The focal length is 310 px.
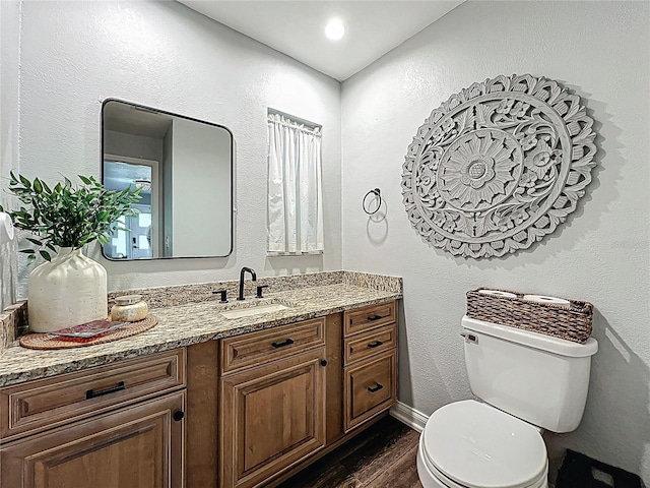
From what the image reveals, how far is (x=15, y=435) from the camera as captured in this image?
2.94 feet

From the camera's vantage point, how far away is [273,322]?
1.42 metres

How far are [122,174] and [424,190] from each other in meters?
1.70

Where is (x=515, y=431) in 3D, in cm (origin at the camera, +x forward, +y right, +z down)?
(125, 77, 76)

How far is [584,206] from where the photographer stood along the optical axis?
137cm

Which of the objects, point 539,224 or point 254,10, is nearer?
point 539,224

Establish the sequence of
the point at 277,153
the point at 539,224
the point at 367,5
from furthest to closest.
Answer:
the point at 277,153 > the point at 367,5 > the point at 539,224

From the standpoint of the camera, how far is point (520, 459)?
42.9 inches

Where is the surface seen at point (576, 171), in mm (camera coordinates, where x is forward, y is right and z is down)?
(1361, 1107, -320)

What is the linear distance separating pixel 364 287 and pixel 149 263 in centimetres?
142

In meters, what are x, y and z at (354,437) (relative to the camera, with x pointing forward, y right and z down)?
(1.90, 0.18, 1.19)

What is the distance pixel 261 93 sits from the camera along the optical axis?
2.08 m

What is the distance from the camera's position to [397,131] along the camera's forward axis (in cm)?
211

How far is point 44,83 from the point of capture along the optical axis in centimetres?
139

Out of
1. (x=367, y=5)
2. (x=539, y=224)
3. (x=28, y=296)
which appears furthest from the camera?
(x=367, y=5)

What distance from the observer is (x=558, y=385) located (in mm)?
1268

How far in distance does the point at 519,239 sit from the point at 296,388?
1.34 m

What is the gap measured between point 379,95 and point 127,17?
1.56 m

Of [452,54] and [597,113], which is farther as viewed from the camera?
[452,54]

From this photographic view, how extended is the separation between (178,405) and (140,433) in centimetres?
14

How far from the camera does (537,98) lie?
4.82 ft

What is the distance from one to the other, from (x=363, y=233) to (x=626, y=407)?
1634 mm

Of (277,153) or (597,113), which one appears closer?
(597,113)
